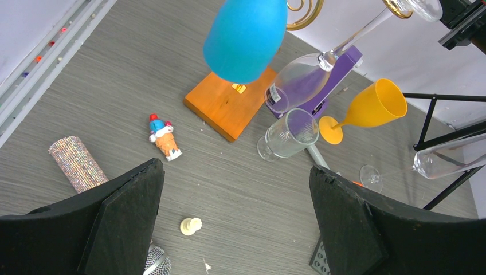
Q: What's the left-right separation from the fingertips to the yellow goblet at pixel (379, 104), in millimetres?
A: right by 252 mm
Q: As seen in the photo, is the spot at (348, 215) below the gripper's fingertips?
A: yes
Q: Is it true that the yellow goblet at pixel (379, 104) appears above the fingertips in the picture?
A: yes
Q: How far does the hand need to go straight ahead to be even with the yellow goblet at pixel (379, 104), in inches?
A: 10.0 in
